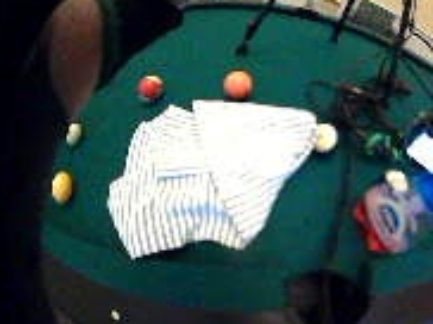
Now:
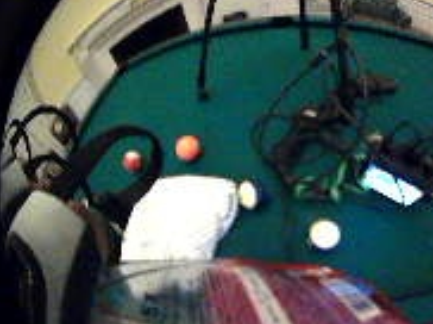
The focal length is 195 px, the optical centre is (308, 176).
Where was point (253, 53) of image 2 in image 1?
[285, 31]
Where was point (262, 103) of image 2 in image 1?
[306, 72]
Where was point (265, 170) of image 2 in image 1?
hidden
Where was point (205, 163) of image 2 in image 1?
hidden
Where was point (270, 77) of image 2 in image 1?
[308, 54]
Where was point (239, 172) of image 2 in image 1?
hidden
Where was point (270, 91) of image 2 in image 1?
[311, 65]
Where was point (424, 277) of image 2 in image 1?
out of view
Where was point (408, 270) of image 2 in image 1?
out of view
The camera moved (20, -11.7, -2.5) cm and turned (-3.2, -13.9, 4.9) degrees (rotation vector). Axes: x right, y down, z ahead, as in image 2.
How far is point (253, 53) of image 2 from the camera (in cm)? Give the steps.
In image 1: (285, 31)
Lens distortion: too large to triangulate
Estimated depth ≈ 57.1 cm
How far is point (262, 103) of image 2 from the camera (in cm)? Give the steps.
In image 1: (306, 72)
Lens distortion: too large to triangulate
Estimated depth ≈ 47.1 cm
